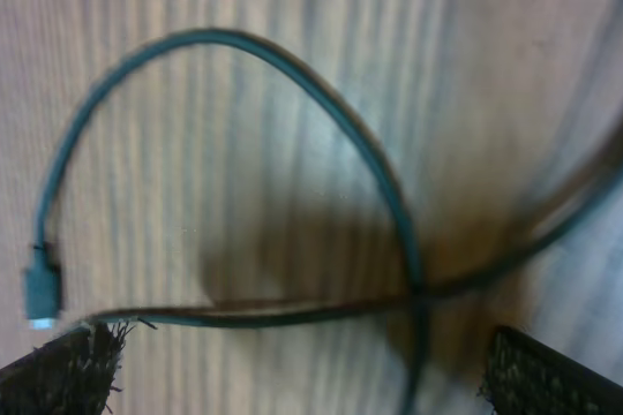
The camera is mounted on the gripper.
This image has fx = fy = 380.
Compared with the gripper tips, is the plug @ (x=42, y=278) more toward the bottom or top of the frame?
top
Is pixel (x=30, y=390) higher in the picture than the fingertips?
no
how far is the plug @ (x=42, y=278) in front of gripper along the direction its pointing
5.9 cm
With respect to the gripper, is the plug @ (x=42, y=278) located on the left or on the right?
left
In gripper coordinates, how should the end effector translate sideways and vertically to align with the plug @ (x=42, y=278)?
left by 11.4 cm; down by 2.3 cm
